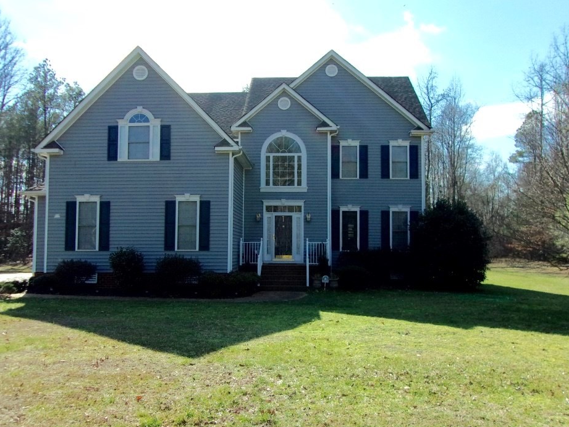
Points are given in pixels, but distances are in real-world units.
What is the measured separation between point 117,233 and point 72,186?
2427mm

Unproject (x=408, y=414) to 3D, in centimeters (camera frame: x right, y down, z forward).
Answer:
(130, 212, 496)

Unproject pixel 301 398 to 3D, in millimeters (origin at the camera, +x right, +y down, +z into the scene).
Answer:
(191, 2124, 5403)

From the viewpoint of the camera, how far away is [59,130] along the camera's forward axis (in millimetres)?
17273

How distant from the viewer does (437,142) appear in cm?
4174

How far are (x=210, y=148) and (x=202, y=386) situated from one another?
12.1 m

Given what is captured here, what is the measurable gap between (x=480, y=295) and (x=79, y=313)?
1301 cm

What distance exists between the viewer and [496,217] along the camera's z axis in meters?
43.9

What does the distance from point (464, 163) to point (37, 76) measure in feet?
123

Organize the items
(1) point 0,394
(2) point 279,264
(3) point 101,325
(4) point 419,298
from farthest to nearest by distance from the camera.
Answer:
(2) point 279,264 > (4) point 419,298 > (3) point 101,325 > (1) point 0,394

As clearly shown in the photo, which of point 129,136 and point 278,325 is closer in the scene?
point 278,325

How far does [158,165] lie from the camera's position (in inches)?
673

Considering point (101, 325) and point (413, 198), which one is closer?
point (101, 325)

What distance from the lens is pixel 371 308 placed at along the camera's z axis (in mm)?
13265

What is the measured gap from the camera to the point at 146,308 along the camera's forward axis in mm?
12833

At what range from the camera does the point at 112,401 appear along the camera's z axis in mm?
5216

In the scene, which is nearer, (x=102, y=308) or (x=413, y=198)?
(x=102, y=308)

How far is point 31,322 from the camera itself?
409 inches

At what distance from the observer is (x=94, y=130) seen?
1732 centimetres

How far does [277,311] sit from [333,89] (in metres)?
12.4

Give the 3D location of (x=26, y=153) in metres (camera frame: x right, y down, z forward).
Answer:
(-21.29, -4.94, 39.05)

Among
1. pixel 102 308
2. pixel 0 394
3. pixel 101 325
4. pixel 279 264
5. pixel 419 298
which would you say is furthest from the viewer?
pixel 279 264

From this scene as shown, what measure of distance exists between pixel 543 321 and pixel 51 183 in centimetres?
1638
